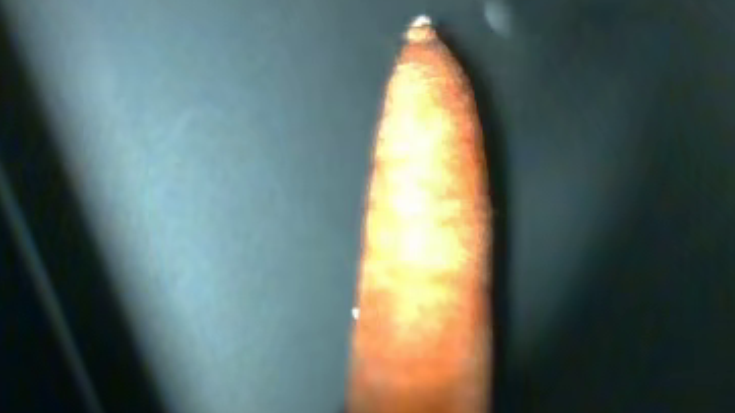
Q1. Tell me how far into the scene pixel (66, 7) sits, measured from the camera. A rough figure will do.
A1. Close to 11 cm.

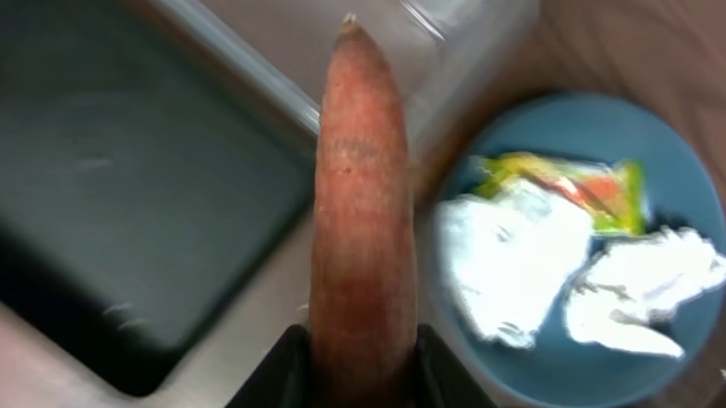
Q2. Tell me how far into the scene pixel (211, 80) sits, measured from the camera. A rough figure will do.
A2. Close to 29 cm.

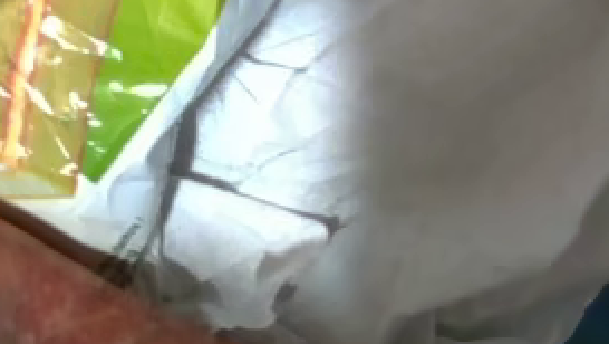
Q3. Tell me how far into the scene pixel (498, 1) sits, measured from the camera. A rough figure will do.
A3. Close to 9 cm.

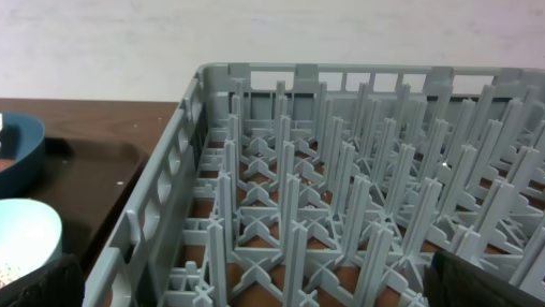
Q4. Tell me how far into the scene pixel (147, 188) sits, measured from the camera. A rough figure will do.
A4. Close to 24 cm.

